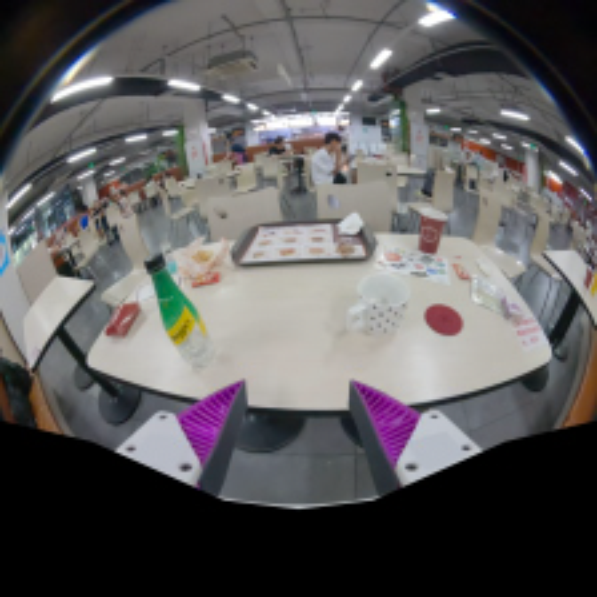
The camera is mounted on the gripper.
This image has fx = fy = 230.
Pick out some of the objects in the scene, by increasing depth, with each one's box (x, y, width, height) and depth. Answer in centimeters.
green plastic bottle: [144, 253, 69, 115], 31.1 cm
white polka dot mug: [346, 275, 64, 61], 35.0 cm
red round coaster: [426, 304, 38, 32], 40.8 cm
red small packet: [104, 304, 37, 32], 46.3 cm
red paper cup: [418, 208, 30, 45], 55.7 cm
red small packet: [192, 272, 29, 16], 59.4 cm
crumpled food wrapper: [176, 237, 53, 43], 59.9 cm
brown serving tray: [232, 219, 146, 48], 66.0 cm
white crumpled napkin: [338, 213, 27, 22], 74.2 cm
beige chair: [317, 181, 77, 51], 93.0 cm
beige chair: [208, 187, 75, 56], 96.6 cm
beige chair: [101, 216, 48, 90], 122.6 cm
beige chair: [408, 171, 48, 61], 162.9 cm
beige chair: [235, 163, 24, 32], 299.1 cm

